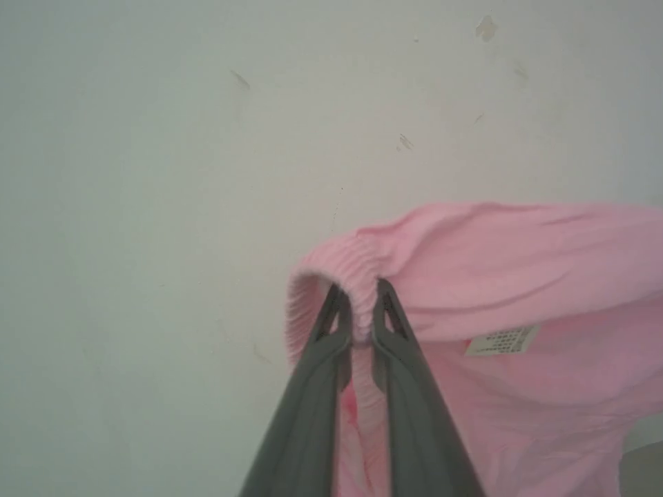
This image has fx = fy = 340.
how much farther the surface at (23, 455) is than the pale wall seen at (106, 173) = 2.8 in
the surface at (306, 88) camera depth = 9.3 in
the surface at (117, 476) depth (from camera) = 13.4 in
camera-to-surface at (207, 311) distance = 10.5 in
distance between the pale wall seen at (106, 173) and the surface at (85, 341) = 4.8 in
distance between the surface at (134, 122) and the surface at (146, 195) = 1.8 in
